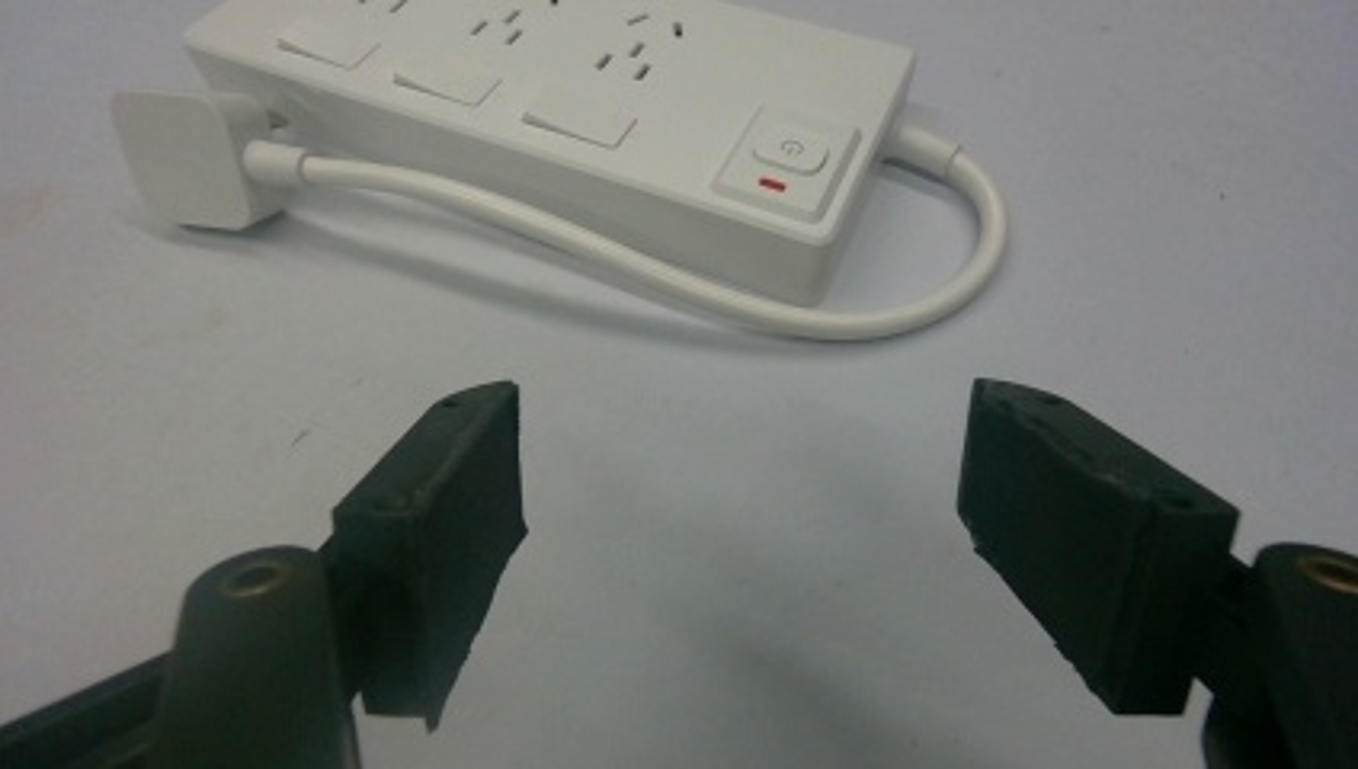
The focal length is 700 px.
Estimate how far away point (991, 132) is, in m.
0.219
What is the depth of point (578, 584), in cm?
14.8
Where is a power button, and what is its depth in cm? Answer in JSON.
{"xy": [789, 148], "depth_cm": 17.9}
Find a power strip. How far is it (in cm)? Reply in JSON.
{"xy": [680, 126], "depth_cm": 18.8}
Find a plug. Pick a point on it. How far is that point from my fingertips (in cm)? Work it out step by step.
Where the fingertips would meet: at (732, 424), depth ≈ 11.2 cm
Plug: at (187, 132), depth ≈ 18.2 cm
Ahead = object depth - fingertip depth = 18.2 - 11.2 = 7.0 cm
Right of the fingertips ≈ -13.8 cm
Down from the fingertips ≈ -7.3 cm
Total distance = sqrt(ahead^2 + right^2 + down^2) = sqrt(7.0^2 + (-13.8)^2 + (-7.3)^2) = 17.1 cm
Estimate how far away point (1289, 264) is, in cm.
18.9
